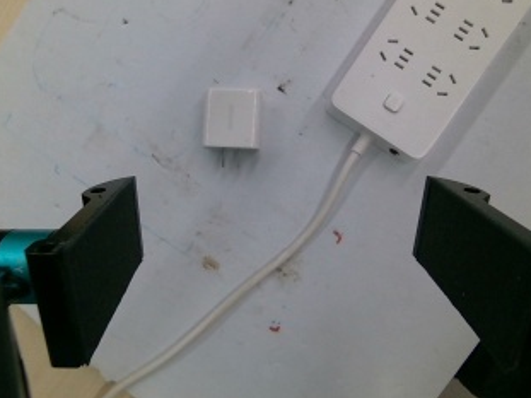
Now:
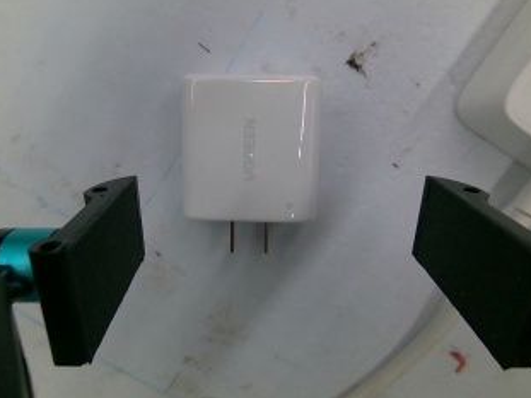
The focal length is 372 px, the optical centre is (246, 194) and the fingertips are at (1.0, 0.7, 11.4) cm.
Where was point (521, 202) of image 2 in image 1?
[353, 147]
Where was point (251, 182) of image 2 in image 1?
[231, 130]
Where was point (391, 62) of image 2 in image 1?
[297, 88]
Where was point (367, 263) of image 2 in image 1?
[290, 182]
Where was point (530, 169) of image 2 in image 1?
[358, 134]
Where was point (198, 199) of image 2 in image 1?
[209, 136]
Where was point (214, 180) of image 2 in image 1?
[216, 128]
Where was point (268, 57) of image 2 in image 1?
[243, 85]
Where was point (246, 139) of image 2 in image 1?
[230, 113]
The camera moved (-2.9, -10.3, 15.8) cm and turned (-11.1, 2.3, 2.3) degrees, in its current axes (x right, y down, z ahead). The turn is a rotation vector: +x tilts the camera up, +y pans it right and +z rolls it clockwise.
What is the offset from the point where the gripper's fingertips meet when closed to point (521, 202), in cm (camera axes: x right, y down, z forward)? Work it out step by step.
Match in image 1: (353, 147)
Lens distortion: small
Without the rotation = (353, 147) rotated by (11.1, -2.3, -2.3) degrees = (338, 68)
Disparity in x = 338 - 521 = -183 px
Pixels from centre = 338 - 246 = 92 px
Depth = (focal length * move right - pixels from centre * move ahead) / disparity = (372 * (-2.9) - 92 * 15.8) / (-183) = (-1078.8 - 1453.6) / (-183) = -2532.4 / (-183) = 13.8 cm
Right of the camera = (x - centre x) * depth / focal length = (521 - 246) * 13.8 / 372 = 10.2 cm
Down from the camera = (y - centre y) * depth / focal length = (202 - 194) * 13.8 / 372 = 0.3 cm
Offset = (right, down, depth) - fingertips = (10.2, 0.3, 13.8) - (1.0, 0.7, 11.4) = (9.2, -0.4, 2.4) cm
Between the fingers? no
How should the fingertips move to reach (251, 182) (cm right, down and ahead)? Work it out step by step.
Match in image 1: (231, 130)
Lens distortion: small
Without the rotation = (231, 130) rotated by (11.1, -2.3, -2.3) degrees = (211, 53)
Disparity in y = 53 - 182 = -129 px
Pixels from centre = 53 - 194 = -141 px
Depth = (focal length * move down - pixels from centre * move ahead) / disparity = (372 * (-10.3) - (-141) * 15.8) / (-129) = (-3831.6 - (-2227.8)) / (-129) = -1603.8 / (-129) = 12.4 cm
Right of the camera = (x - centre x) * depth / focal length = (251 - 246) * 12.4 / 372 = 0.2 cm
Down from the camera = (y - centre y) * depth / focal length = (182 - 194) * 12.4 / 372 = -0.4 cm
Offset = (right, down, depth) - fingertips = (0.2, -0.4, 12.4) - (1.0, 0.7, 11.4) = (-0.8, -1.1, 1.0) cm
Between the fingers? maybe
